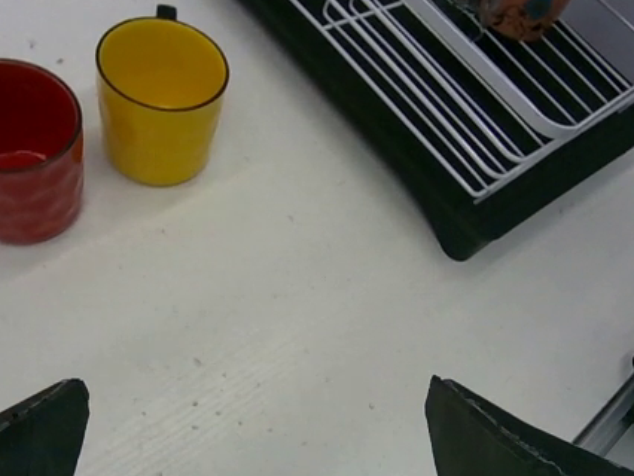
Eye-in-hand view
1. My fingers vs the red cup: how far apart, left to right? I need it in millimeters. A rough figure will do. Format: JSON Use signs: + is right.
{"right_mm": -185}
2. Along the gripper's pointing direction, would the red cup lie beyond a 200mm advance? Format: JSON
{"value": true}
